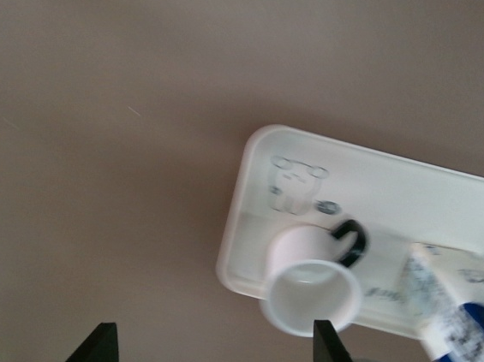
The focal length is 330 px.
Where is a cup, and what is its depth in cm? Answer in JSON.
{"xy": [310, 285], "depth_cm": 41.9}
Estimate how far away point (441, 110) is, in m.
0.33
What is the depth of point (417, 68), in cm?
31.6
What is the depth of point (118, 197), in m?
0.41
